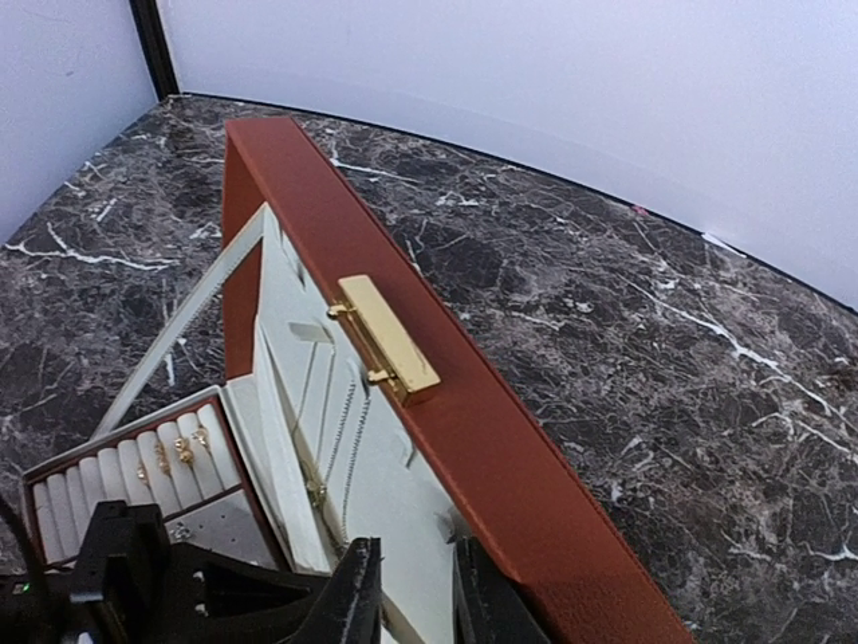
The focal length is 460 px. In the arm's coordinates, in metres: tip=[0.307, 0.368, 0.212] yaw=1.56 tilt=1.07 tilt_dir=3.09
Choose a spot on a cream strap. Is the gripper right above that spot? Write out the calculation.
Cream strap: at (231, 258)
Going straight down, the gripper lands at: (398, 591)
Error right in the picture ≈ -0.080 m
Error up in the picture ≈ 0.122 m
Picture right, in the arm's axes = (cos(yaw), sin(yaw)) = (cos(1.56), sin(1.56)) = (0.011, 1.000)
Picture up, in the arm's axes = (-sin(yaw), cos(yaw)) = (-1.000, 0.011)
Move = error right × picture right + error up × picture up = -0.080 × (0.011, 1.000) + 0.122 × (-1.000, 0.011) = (-0.123, -0.079) m
Target = tip + move = (0.307, 0.368) + (-0.123, -0.079) = (0.184, 0.289) m
Distance to move = √((-0.123)² + (-0.079)²) = 0.146 m
Lined up (within 0.02 m)? 0.146 ≥ 0.02, so no
